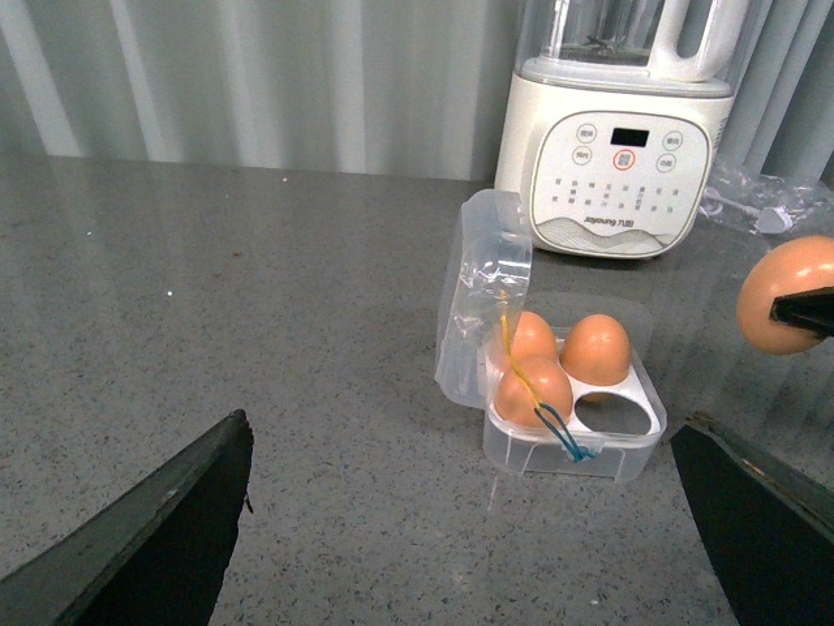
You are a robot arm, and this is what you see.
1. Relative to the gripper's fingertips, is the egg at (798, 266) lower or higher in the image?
The egg at (798, 266) is higher in the image.
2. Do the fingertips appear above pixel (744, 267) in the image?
No.
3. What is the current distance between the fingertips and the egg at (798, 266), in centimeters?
It's 24.6 cm.
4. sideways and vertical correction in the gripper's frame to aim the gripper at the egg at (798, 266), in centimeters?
Go 18.3 cm right and 3.7 cm down.
